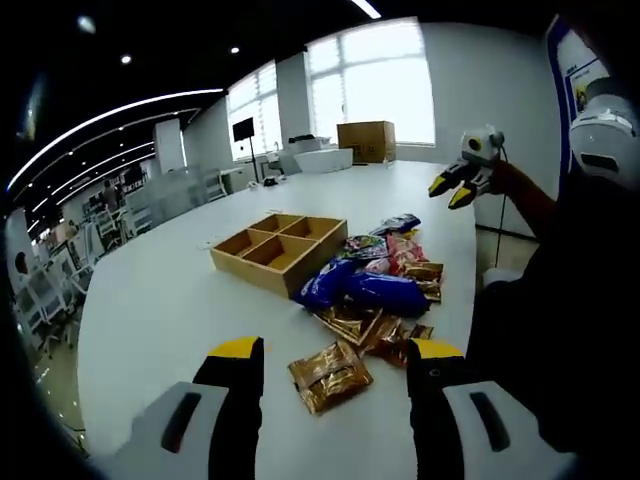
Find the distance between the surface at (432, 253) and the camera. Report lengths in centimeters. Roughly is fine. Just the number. 36
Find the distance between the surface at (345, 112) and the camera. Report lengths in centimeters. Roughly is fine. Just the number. 239
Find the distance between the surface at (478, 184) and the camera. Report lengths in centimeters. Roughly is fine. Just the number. 29
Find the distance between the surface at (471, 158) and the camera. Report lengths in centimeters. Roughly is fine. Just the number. 31
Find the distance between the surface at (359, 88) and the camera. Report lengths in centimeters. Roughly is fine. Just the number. 212
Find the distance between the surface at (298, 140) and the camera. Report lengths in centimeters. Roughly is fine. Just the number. 239
